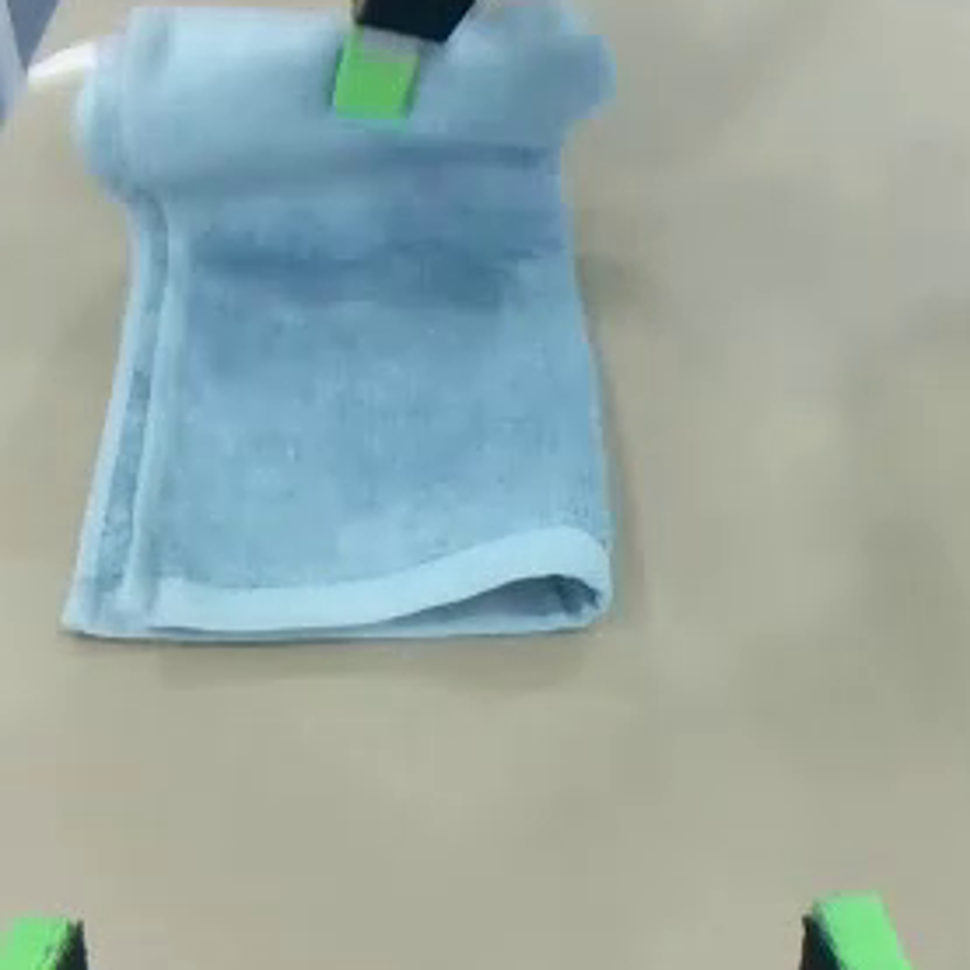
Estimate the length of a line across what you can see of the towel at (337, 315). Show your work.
Real size ≈ 19.5 cm
Endpoints: (337, 19), (337, 635)
Apparent size = 635 - 19 = 616 px
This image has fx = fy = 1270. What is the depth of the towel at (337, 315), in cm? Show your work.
Depth = focal length * real size / apparent size = 1270 * 19.5 / 616 = 40.2 cm
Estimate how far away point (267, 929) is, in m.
0.34
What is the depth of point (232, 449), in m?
0.44
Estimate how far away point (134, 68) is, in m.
0.37
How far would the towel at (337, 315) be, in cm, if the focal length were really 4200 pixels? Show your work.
Depth = focal length * real size / apparent size = 4200 * 19.5 / 616 = 133.0 cm
